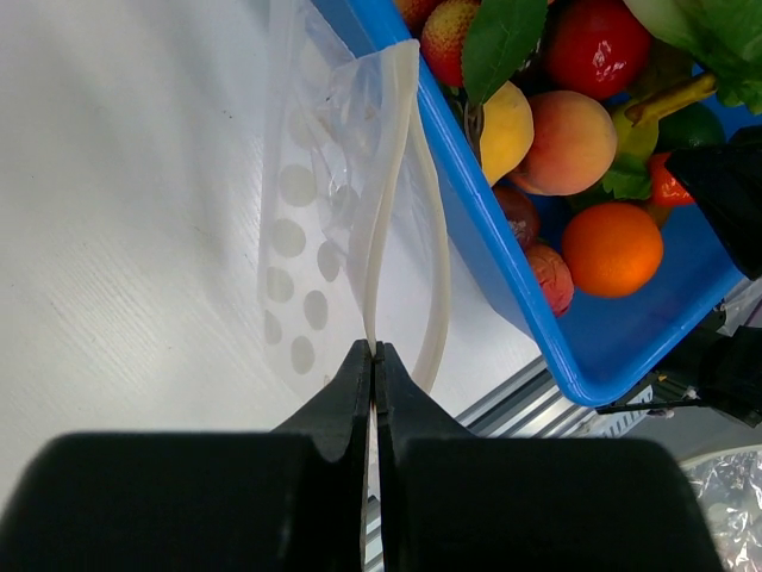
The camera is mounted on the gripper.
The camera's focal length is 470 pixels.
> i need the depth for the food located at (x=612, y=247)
About 349 millimetres.
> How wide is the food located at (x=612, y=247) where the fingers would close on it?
About 69 millimetres.
